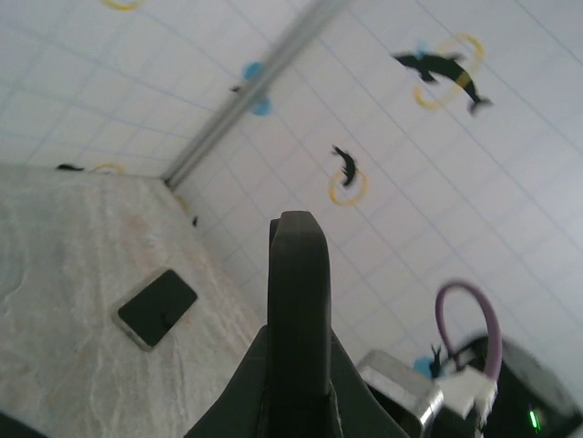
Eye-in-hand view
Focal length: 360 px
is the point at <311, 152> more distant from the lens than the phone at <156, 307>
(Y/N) Y
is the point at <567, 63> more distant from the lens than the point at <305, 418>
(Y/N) Y
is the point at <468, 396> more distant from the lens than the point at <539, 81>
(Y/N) N
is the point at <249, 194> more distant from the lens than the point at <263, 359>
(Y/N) Y
